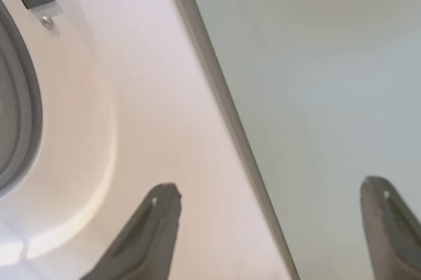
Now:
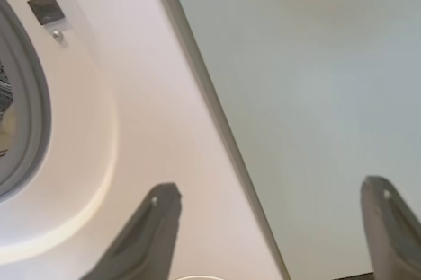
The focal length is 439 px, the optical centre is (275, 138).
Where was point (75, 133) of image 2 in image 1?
[69, 130]
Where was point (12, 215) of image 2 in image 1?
[3, 215]
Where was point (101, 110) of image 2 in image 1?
[97, 107]
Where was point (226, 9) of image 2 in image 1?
out of view
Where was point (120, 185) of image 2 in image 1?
[120, 189]
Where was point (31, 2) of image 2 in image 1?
out of view
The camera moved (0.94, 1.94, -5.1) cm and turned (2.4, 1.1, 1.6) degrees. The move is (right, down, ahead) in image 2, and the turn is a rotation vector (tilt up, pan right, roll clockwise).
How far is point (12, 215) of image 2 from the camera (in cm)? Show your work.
Same point in image 1: (3, 215)
Lens distortion: too large to triangulate
Estimated depth ~ 49.3 cm
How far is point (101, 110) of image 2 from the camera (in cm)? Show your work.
Same point in image 1: (97, 107)
Lens distortion: small
With the camera's turn undone = (97, 107) rotated by (-2.4, -1.1, -1.6) degrees = (87, 130)
Disparity in y = 130 - 110 = 20 px
Pixels from centre = 130 - 138 = -8 px
Depth = (focal length * move down - pixels from centre * move ahead) / disparity = (439 * 1.94 - (-8) * (-5.1)) / 20 = (851.66 - 40.8) / 20 = 810.86 / 20 = 40.5 cm
